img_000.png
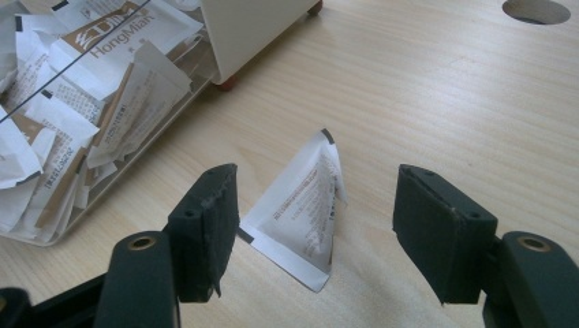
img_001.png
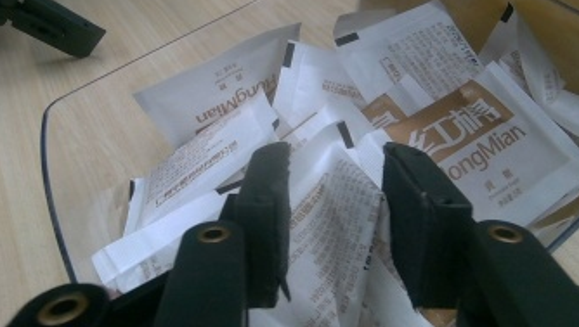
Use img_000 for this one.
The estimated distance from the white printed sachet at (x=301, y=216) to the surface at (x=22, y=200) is 12 cm.
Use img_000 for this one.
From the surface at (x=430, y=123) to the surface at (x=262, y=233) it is 12 cm.
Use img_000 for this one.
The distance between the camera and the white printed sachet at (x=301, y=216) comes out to 14 cm.
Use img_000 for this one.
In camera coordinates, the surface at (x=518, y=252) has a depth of 6 cm.
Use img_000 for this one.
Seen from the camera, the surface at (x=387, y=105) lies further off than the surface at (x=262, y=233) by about 5 cm.
